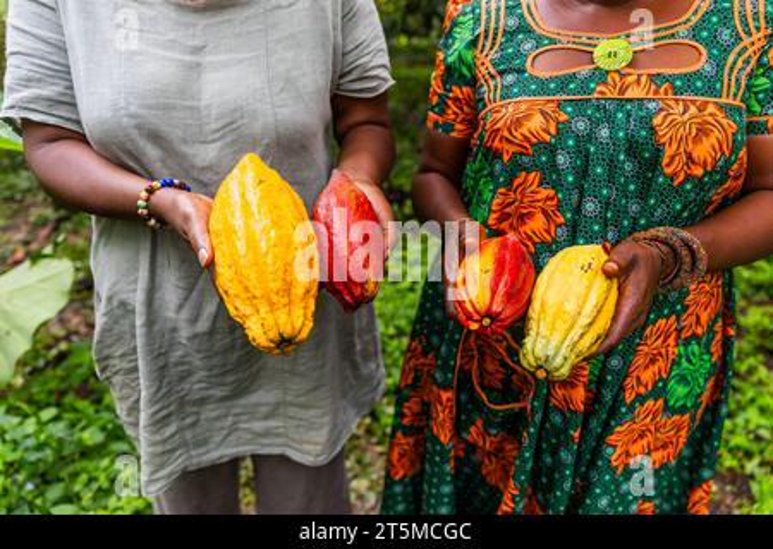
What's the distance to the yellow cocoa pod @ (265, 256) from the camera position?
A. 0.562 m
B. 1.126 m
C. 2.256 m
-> B.
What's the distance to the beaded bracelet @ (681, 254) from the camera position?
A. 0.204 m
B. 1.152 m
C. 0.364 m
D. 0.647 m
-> B.
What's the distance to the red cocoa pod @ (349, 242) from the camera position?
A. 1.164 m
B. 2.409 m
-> A.
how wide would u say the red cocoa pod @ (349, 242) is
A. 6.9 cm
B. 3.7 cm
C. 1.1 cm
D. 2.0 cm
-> A.
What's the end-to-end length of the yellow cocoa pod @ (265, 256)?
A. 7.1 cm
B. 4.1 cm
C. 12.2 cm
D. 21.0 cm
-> D.
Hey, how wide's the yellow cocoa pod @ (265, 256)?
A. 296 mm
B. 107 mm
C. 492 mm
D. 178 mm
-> B.
